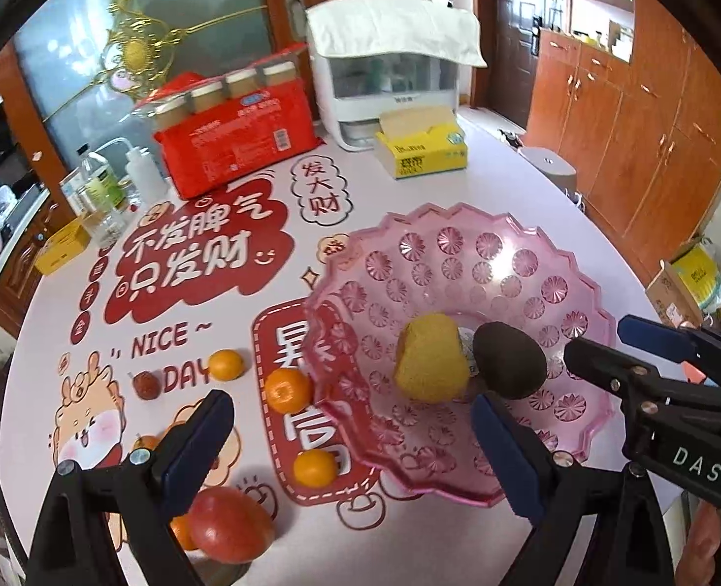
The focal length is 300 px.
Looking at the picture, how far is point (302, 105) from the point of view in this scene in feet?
1.551

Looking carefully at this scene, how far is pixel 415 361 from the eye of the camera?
210 millimetres

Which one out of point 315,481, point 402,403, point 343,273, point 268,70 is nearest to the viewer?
point 315,481

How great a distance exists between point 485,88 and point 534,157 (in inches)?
80.76

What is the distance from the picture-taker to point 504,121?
2348mm

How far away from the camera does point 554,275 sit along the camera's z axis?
0.264m

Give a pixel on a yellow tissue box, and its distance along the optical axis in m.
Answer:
(422, 146), 0.426 m

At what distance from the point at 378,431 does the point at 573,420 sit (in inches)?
6.15

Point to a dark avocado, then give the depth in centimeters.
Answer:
(510, 361), 21.1 centimeters

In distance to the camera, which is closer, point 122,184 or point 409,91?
point 409,91

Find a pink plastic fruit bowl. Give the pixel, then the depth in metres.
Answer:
(522, 272), 0.286 metres

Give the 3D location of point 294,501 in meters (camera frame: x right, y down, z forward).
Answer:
(-0.053, 0.173, 0.204)

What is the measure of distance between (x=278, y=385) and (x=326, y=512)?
116mm

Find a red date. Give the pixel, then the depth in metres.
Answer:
[145, 385], 0.250 metres

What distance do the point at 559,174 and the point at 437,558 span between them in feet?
4.609

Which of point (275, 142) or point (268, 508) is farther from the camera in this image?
point (275, 142)

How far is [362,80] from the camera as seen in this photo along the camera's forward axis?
411mm

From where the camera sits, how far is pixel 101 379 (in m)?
0.276

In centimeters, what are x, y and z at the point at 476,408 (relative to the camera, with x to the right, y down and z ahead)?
(4.5, 4.4, 10.5)

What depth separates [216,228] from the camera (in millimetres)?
423

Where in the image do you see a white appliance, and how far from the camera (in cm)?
(390, 79), 42.2 cm

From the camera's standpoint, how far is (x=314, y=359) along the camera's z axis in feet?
0.695

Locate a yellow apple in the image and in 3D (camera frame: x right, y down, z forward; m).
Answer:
(429,358), at (0.049, 0.046, 0.209)
